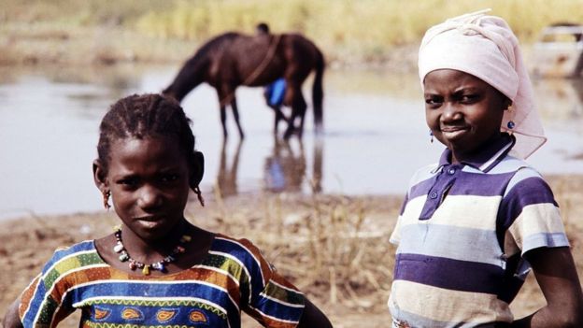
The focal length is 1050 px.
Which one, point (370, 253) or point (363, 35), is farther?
point (363, 35)

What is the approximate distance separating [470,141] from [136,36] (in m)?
32.0

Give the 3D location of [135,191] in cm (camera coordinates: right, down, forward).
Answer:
(-36, 6, 244)

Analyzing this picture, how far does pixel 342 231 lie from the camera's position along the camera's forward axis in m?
5.69

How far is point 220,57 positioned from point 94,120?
2.30 metres

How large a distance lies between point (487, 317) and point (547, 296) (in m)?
0.15

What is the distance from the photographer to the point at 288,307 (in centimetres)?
249

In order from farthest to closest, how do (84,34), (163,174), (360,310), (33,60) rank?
(84,34) → (33,60) → (360,310) → (163,174)

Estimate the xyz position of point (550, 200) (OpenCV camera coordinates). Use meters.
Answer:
(0.61, 0.09, 2.47)

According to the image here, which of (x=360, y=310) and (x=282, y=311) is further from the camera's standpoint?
(x=360, y=310)

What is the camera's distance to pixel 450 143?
264cm

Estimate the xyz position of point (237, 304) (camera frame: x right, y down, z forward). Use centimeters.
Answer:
(-13, 33, 248)

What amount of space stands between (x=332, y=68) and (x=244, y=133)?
533 inches

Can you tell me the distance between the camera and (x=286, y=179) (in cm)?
1033

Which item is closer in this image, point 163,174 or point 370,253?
point 163,174

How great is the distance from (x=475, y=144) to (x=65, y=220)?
567cm

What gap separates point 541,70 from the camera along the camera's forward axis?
22938 millimetres

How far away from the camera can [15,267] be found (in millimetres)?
5969

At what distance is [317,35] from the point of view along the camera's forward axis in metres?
31.7

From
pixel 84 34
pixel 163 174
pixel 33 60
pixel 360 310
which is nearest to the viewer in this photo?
pixel 163 174

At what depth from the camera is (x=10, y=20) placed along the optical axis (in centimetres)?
4612

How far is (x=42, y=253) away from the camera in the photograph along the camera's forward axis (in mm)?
6301

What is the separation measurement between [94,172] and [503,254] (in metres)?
1.01
